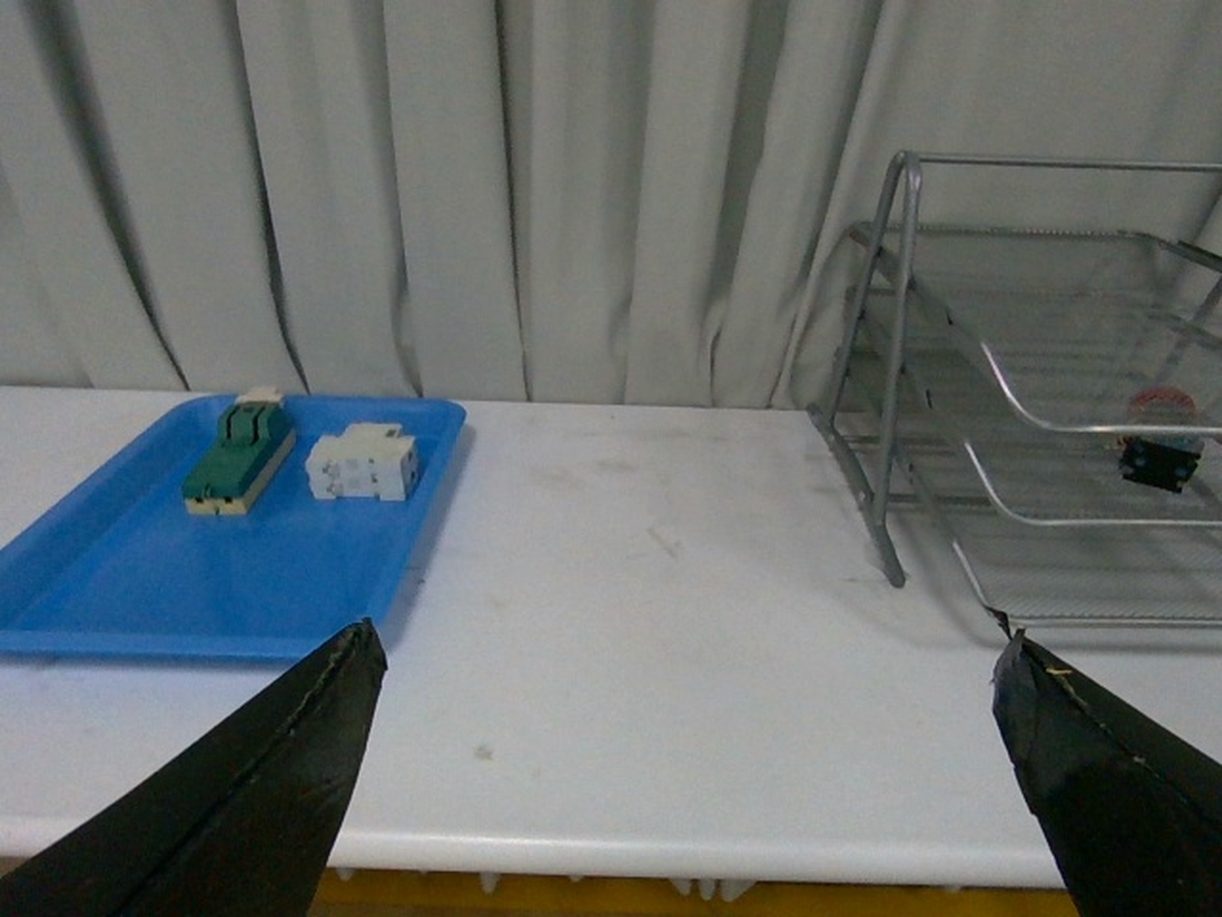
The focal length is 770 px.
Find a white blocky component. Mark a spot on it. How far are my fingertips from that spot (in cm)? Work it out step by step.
Where the fingertips would meet: at (677, 630), depth ≈ 10.2 cm
White blocky component: at (371, 459), depth ≈ 59.5 cm
Ahead = object depth - fingertip depth = 59.5 - 10.2 = 49.3 cm
Right of the fingertips ≈ -19.5 cm
Down from the fingertips ≈ -2.9 cm
Total distance = √(ahead² + right² + down²) = √(49.3² + (-19.5)² + (-2.9)²) = 53.1 cm
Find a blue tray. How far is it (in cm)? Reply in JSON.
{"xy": [121, 574], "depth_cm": 52.5}
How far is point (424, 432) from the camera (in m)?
0.704
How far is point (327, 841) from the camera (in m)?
0.087
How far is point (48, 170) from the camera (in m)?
0.636
